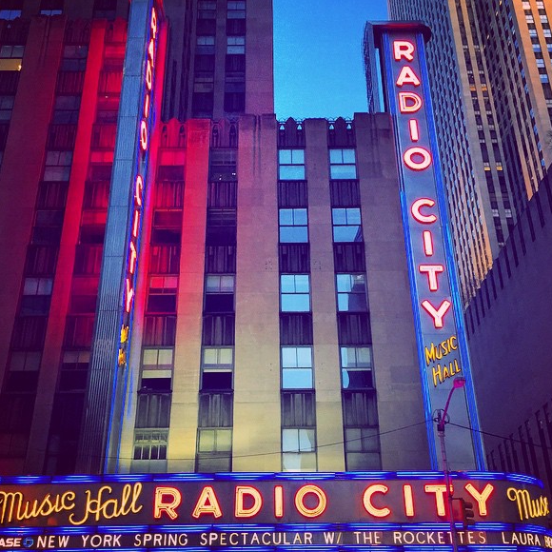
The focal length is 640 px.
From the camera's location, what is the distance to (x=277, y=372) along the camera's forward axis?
37498 millimetres

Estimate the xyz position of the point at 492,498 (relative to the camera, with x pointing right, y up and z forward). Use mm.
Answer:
(9341, -9588, 27327)

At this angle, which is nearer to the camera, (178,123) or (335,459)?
(335,459)

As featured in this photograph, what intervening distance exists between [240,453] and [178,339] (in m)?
7.84

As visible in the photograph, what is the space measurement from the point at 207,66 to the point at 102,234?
85.4 ft

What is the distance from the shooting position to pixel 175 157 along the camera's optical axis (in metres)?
44.0

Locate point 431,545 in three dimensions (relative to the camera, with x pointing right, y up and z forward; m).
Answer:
(6.49, -11.25, 26.36)

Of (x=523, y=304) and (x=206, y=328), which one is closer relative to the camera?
(x=206, y=328)

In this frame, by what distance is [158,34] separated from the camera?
42.1m

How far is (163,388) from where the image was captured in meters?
37.2

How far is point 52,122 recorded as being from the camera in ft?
148

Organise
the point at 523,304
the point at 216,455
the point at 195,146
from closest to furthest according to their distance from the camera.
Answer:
the point at 216,455, the point at 195,146, the point at 523,304

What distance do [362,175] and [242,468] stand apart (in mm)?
21102

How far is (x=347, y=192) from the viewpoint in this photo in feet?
142

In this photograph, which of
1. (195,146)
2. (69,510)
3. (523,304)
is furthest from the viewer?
(523,304)

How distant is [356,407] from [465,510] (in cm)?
1414

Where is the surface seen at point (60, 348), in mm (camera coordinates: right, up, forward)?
(-12924, -4367, 38026)

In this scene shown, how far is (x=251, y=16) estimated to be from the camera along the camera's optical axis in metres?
62.8

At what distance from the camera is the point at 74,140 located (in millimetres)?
44396

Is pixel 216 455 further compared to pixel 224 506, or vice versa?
pixel 216 455

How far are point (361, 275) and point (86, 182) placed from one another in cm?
1938

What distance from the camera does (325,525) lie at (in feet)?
87.8

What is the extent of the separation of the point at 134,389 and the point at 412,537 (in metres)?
17.9
